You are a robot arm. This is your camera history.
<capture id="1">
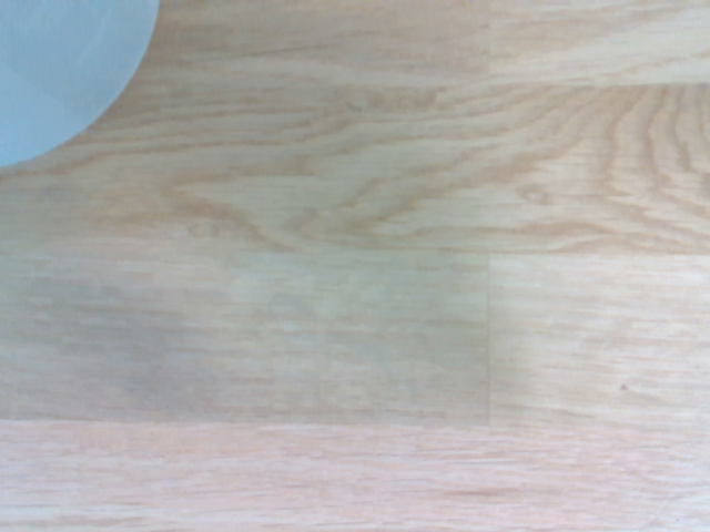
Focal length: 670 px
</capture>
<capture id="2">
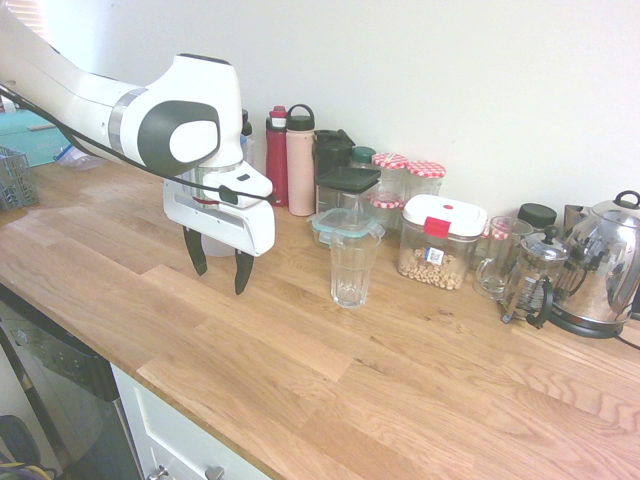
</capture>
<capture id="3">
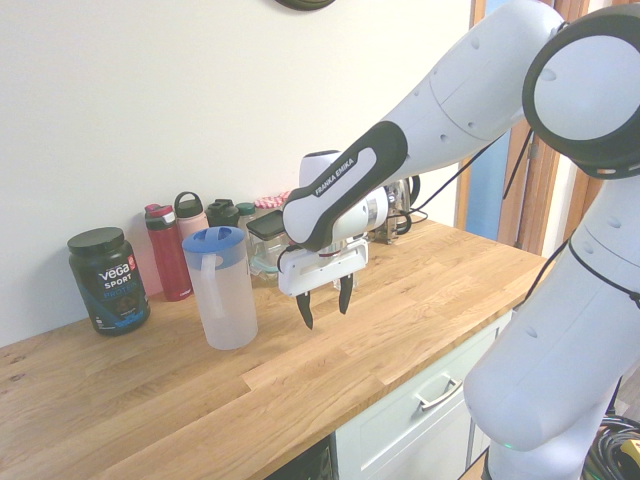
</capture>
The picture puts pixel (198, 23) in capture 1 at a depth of 8.5 inches.
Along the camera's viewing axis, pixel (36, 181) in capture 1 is 8.6 inches out.
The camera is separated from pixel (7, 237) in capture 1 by 8.6 inches.
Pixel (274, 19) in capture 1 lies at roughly 8.4 inches from the camera.
